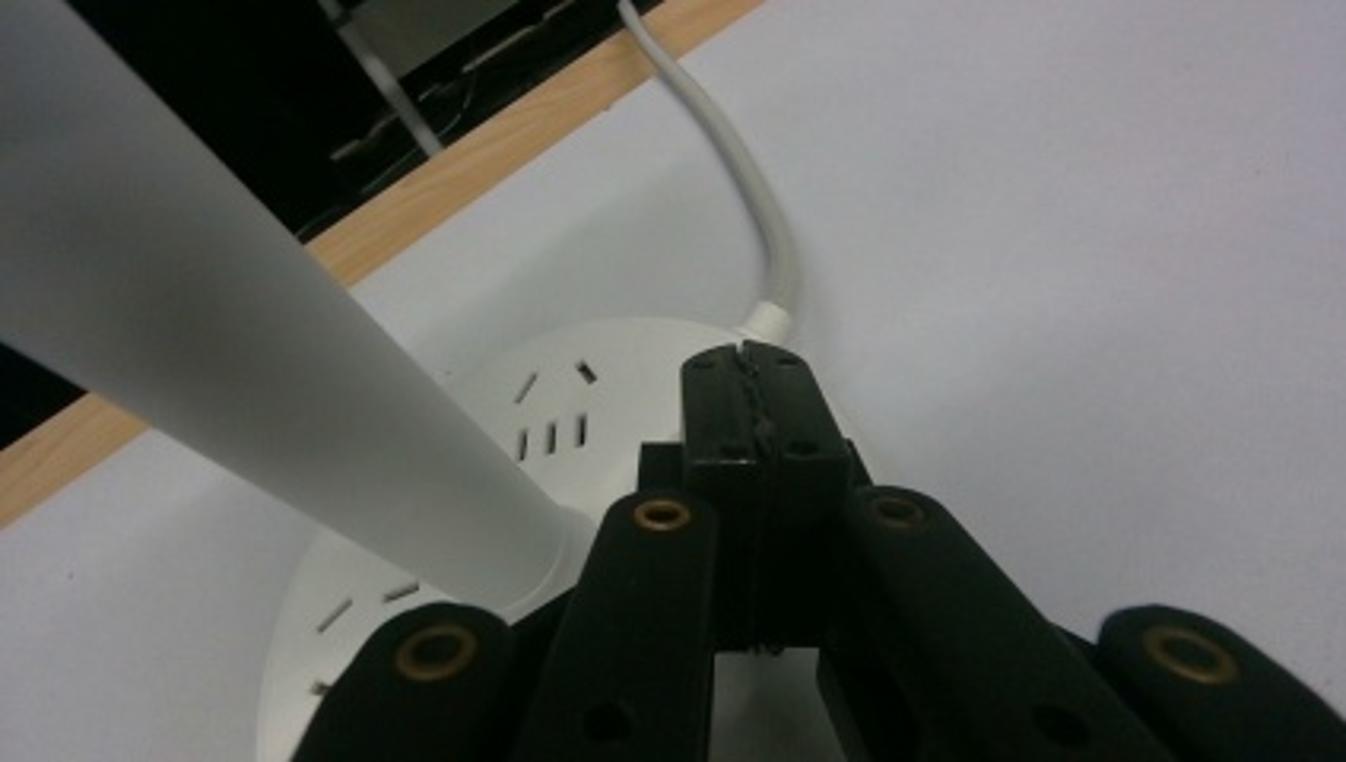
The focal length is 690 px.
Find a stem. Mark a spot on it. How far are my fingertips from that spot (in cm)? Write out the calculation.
Where the fingertips would meet: at (731, 427), depth ~ 11.4 cm
Stem: at (204, 334), depth ~ 6.1 cm
Ahead = object depth - fingertip depth = 6.1 - 11.4 = -5.3 cm
Right of the fingertips ~ -5.1 cm
Down from the fingertips ~ -1.2 cm
Distance = sqrt(ahead**2 + right**2 + down**2) = sqrt((-5.3)**2 + (-5.1)**2 + (-1.2)**2) = 7.5 cm
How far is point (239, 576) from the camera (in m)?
0.189
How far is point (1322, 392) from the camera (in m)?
0.121
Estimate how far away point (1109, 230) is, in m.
0.156
